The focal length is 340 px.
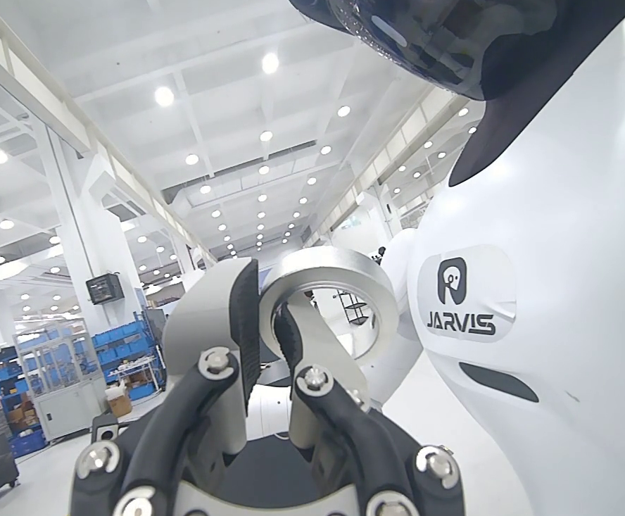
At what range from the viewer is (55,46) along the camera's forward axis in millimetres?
4742

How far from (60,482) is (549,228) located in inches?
188.28

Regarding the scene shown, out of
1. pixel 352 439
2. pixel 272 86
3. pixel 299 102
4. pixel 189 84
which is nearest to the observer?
pixel 352 439

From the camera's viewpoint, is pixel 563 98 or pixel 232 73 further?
pixel 232 73

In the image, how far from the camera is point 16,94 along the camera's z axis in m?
4.20

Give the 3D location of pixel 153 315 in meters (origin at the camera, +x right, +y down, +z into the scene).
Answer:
(-3.227, 1.160, 6.449)

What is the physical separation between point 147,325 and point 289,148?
5.40m

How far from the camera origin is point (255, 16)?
565.5 cm

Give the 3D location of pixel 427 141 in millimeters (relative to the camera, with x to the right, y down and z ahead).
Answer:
(2637, -2667, 8429)

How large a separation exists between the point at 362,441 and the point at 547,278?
0.15 m

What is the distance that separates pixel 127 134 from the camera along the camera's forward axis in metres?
6.58

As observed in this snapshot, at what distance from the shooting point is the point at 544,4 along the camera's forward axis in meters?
0.24

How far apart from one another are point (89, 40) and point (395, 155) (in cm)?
656.5

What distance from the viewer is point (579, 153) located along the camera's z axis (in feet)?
0.62

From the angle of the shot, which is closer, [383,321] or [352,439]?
[352,439]

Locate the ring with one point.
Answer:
(336, 272)

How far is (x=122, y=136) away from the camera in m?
6.59

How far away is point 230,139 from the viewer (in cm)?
769.0
